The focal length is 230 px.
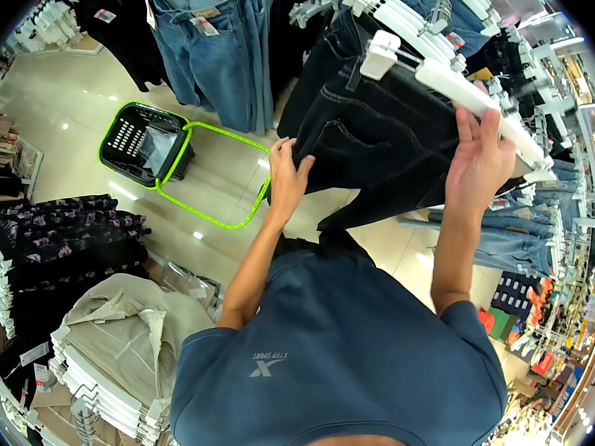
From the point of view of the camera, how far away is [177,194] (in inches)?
50.55

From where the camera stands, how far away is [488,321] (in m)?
1.757

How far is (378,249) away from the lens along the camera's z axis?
1.664 m

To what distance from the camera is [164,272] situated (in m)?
1.256

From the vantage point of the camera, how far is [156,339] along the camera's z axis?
15.80 inches

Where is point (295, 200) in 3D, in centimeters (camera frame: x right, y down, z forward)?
(-0.4, -4.1, 41.2)

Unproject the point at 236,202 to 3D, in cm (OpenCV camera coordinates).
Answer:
(-38.2, -13.3, 139.4)

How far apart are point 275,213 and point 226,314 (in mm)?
201

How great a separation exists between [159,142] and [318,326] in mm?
1408

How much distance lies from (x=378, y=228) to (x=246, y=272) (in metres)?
1.300

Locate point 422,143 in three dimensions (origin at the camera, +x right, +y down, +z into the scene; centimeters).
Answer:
(17.5, -11.5, 27.2)

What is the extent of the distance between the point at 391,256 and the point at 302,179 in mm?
1570

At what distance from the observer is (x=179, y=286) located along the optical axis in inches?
47.80

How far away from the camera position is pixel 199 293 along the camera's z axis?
1291 mm

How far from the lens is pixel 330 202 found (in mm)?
1337

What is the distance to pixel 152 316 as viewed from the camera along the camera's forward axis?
0.449 m

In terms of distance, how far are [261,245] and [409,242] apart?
1621 millimetres

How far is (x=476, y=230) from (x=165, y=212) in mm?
1586
